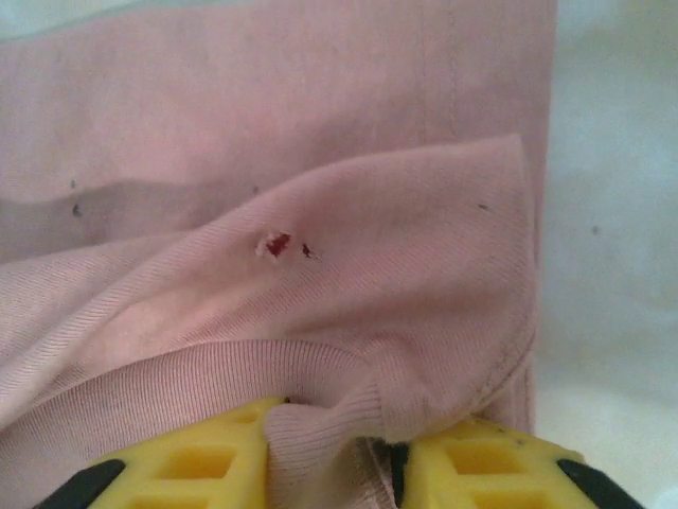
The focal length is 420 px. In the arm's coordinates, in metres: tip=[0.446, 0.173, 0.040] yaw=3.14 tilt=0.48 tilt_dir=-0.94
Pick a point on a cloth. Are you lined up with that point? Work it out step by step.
Cloth: pixel (271, 198)
Spot straight below the gripper: (342, 416)
Offset right in the image ≈ -0.018 m
Offset up in the image ≈ 0.049 m
Image right, in the arm's axes = (cos(yaw), sin(yaw)) = (cos(3.14), sin(3.14)) = (-1.000, 0.002)
Image up, in the arm's axes = (-sin(yaw), cos(yaw)) = (-0.002, -1.000)
Move = offset right × image right + offset up × image up = -0.018 × (-1.000, 0.002) + 0.049 × (-0.002, -1.000) = (0.018, -0.049) m
Target = tip + move = (0.446, 0.173) + (0.018, -0.049) = (0.464, 0.124) m
Length of the move = √(0.018² + (-0.049)²) = 0.052 m
Lined up (within 0.02 m)? 0.052 ≥ 0.02, so no
